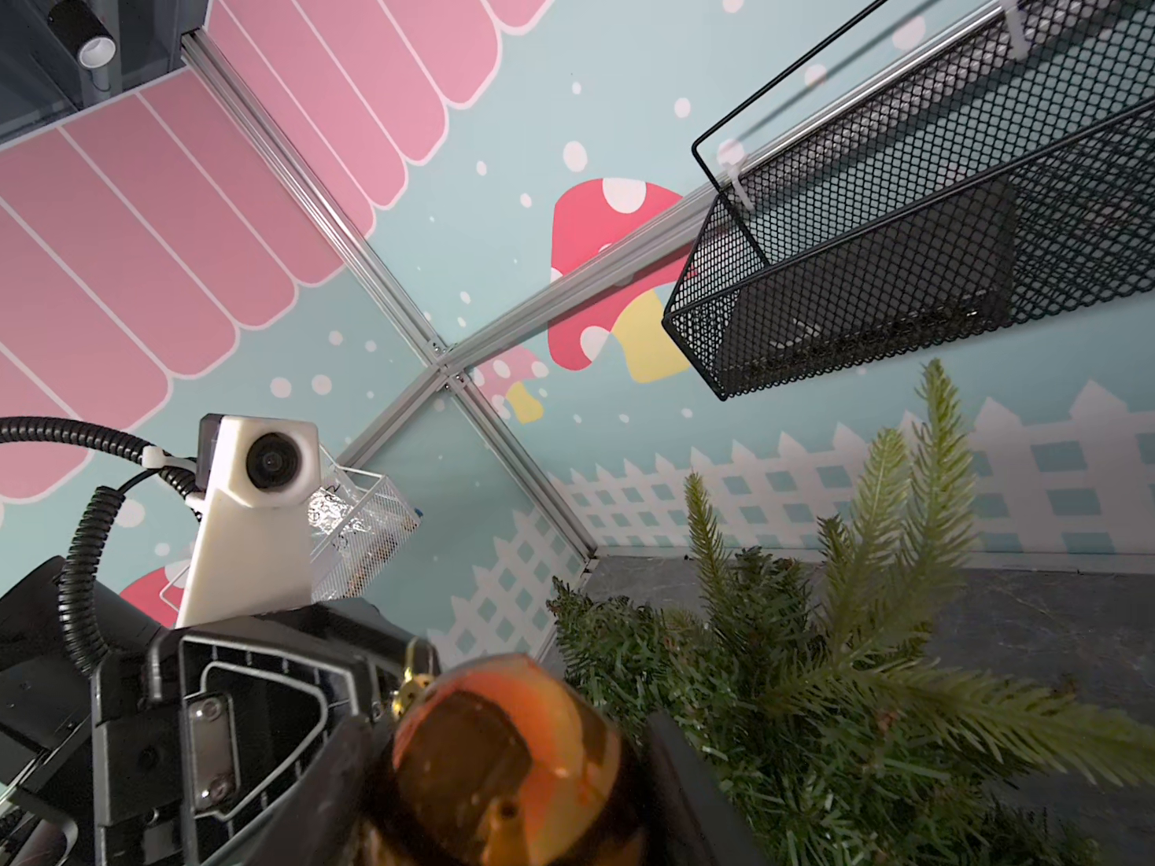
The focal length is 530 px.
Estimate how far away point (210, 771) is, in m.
0.162
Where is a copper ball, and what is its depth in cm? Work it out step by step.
Location: (502, 823)
Endpoints: (370, 799), (642, 799)
Size in the image = 642 - 370 = 272 px
True size ~ 4.1 cm
Distance from the camera = focal length * true size / size in the image = 530 * 4.1 / 272 = 8.0 cm
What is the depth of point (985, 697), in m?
0.158
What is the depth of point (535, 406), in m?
0.859
